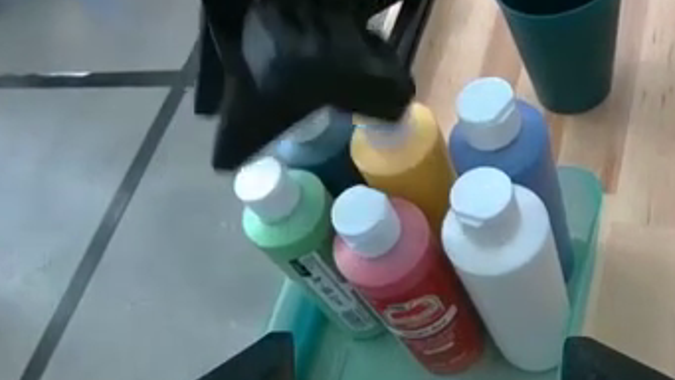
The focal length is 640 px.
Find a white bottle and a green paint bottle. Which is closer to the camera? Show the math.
White bottle: pixel (497, 230), depth ≈ 27.2 cm
Green paint bottle: pixel (282, 192), depth ≈ 32.0 cm
Depths: 27.2 < 32.0
Answer: white bottle
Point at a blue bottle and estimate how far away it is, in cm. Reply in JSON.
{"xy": [501, 131], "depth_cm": 29.3}
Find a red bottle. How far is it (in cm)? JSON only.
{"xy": [388, 256], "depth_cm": 29.6}
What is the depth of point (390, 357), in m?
0.430
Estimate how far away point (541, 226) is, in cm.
28.3
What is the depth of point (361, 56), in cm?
20.2
